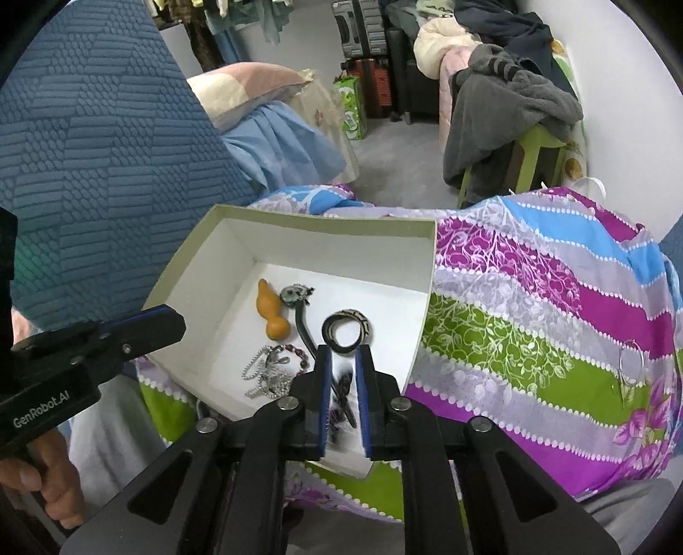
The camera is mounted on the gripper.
Is it pixel column 550, row 180 or pixel column 398, row 277 that's closer to the camera?
Answer: pixel column 398, row 277
Camera-to-pixel column 287, row 106 range? I need it in cm.
Answer: around 45.0 cm
Has pixel column 195, row 430 got more than 4 cm of space between it and the camera?
Answer: yes
